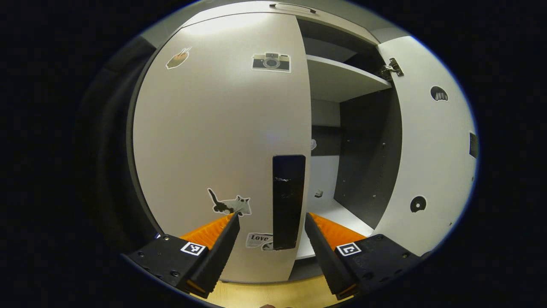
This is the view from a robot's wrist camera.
closer one? the spot at pixel (196, 238) / the spot at pixel (225, 193)
Format: JSON
Answer:
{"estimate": "spot at pixel (196, 238)"}
Find the difference in distance from the camera, the spot at pixel (323, 102) versus the spot at pixel (308, 75). Measure in cm. Format: JSON
Answer:
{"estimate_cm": 30.1}
how about the spot at pixel (187, 149), is it farther than 8 cm from the camera
Format: JSON
Answer:
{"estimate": true}
